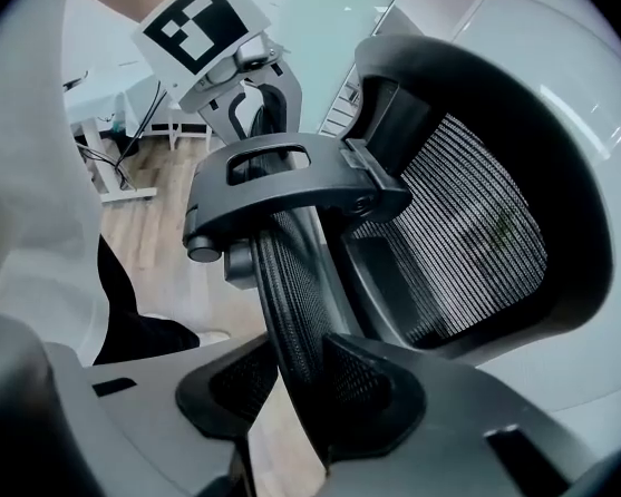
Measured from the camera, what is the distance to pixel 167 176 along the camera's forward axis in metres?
0.938

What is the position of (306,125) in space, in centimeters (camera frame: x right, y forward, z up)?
(-3.9, 166.6, 140.5)

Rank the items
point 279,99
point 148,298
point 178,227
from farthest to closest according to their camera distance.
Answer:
point 178,227, point 148,298, point 279,99

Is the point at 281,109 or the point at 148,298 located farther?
the point at 148,298

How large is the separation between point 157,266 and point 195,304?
0.964ft

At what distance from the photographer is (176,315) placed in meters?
0.630

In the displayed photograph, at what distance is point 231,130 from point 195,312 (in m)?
0.834

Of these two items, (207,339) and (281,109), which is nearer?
(281,109)

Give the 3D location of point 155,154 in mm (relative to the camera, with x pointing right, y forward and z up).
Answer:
(-1275, 967, 786)

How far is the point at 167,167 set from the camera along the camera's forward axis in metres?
0.969

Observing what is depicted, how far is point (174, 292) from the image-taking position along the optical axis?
67.3 cm

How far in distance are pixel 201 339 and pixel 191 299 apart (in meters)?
0.201

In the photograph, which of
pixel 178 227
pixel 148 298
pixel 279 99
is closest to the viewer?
pixel 279 99

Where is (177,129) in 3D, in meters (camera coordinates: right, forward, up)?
(-1.246, 1.128, 1.134)

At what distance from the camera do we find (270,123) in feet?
0.547

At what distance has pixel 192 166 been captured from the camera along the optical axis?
3.543ft

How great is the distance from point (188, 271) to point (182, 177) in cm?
75.1

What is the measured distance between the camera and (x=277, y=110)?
15.5 cm

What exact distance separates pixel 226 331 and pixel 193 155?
4.599 ft

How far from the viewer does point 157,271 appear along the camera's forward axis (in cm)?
67.2

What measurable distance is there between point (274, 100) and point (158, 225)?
1.059 m

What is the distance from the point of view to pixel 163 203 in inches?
33.17
